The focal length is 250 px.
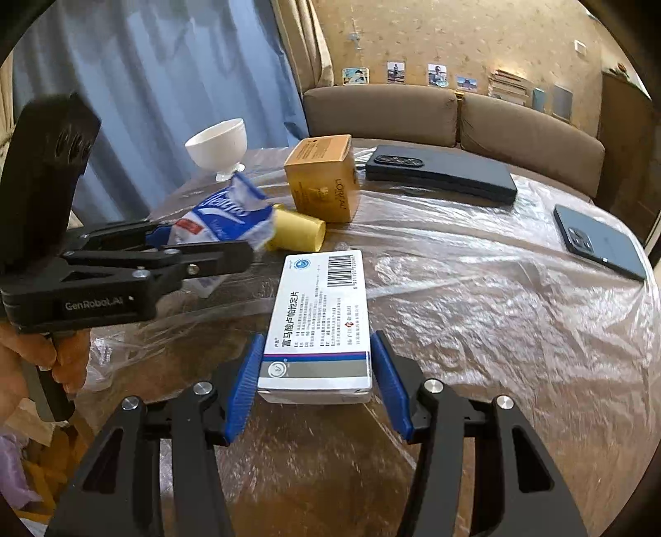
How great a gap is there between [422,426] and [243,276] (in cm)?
16.7

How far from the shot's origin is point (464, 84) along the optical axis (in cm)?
99.5

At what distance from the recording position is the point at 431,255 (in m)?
0.172

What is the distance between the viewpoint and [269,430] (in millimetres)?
118

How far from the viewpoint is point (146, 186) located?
71.9 cm

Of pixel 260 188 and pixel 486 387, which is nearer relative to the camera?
pixel 486 387

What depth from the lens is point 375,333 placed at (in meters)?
0.112

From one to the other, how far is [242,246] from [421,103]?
1438mm

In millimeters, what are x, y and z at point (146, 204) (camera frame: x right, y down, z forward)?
(-622, -271, 736)

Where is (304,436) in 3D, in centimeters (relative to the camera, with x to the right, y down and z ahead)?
(-0.8, 8.1, 11.4)

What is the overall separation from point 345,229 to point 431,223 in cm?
7.2

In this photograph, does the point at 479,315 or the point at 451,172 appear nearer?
the point at 479,315

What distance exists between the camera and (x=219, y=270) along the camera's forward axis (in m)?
0.128

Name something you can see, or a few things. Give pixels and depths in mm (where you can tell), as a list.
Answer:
- yellow cup (296, 234): 180 mm
- white medicine box (320, 326): 120 mm
- long dark case (442, 174): 209 mm
- dark phone (599, 242)
- gold carton (324, 184): 187 mm
- round table (517, 331): 121 mm

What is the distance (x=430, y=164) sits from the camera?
223 millimetres

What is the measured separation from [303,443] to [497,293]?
0.150m

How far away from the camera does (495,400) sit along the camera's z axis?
0.062 m

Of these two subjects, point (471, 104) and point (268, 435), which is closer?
point (268, 435)
